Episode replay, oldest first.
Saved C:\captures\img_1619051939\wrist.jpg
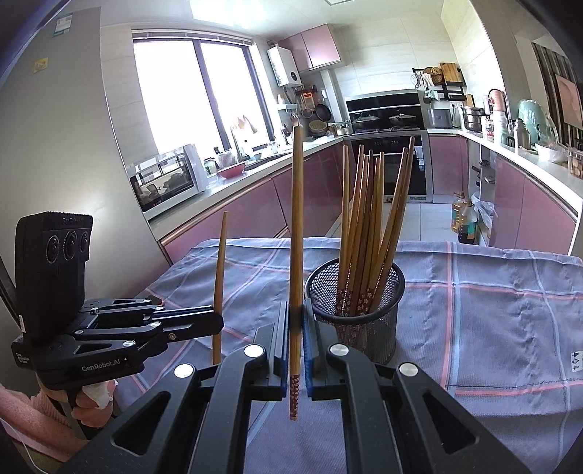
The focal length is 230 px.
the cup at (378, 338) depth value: 0.17 m.
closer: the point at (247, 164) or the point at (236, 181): The point at (236, 181).
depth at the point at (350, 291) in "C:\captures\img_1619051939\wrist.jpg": 0.21 m.
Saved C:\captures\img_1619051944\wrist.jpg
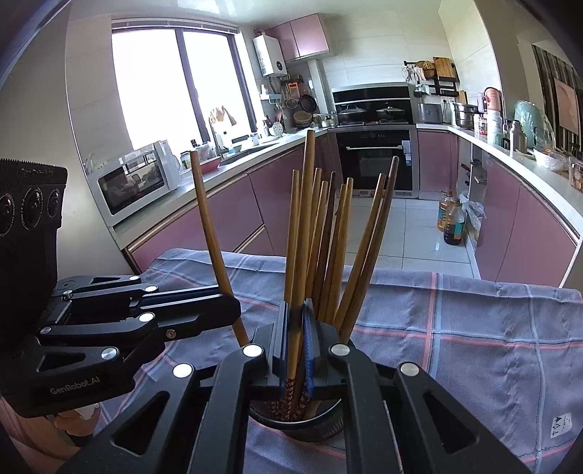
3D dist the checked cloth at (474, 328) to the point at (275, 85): 2.75 m.
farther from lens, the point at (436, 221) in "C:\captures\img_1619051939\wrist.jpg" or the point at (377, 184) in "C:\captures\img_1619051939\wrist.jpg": The point at (436, 221) in "C:\captures\img_1619051939\wrist.jpg".
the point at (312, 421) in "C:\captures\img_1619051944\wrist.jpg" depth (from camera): 0.10 m.
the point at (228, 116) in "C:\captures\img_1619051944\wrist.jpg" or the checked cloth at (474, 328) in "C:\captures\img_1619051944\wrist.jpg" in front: The checked cloth at (474, 328) in "C:\captures\img_1619051944\wrist.jpg".
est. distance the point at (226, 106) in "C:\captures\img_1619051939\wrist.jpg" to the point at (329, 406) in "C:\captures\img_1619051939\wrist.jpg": 2.22 m.
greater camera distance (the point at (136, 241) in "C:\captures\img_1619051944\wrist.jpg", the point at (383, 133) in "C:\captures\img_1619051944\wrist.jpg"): The point at (383, 133) in "C:\captures\img_1619051944\wrist.jpg".
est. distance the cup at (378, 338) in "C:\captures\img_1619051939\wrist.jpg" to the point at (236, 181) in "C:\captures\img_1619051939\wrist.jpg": 0.98 m.
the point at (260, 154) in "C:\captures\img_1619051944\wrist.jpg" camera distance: 1.23 m.
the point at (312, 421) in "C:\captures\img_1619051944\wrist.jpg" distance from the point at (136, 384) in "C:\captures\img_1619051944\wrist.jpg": 0.29 m.
